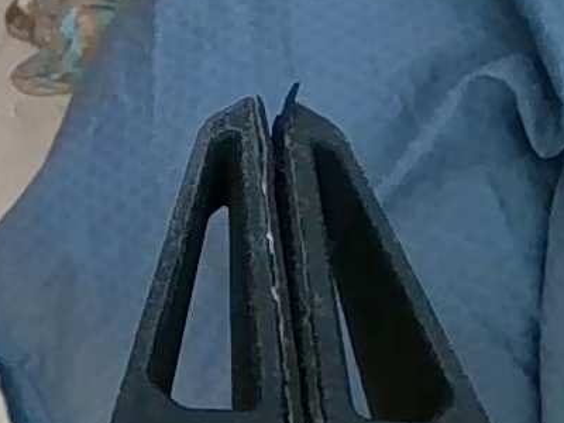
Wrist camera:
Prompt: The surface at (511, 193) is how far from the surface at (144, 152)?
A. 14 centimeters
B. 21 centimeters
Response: A. 14 centimeters

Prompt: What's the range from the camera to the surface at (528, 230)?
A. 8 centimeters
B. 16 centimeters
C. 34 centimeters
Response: C. 34 centimeters

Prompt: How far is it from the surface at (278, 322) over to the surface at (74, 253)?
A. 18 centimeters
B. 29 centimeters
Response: B. 29 centimeters

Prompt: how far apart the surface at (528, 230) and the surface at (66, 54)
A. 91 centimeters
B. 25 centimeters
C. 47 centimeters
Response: A. 91 centimeters

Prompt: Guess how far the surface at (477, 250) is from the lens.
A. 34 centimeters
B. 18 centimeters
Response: A. 34 centimeters

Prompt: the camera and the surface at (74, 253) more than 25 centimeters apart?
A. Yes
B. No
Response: A. Yes

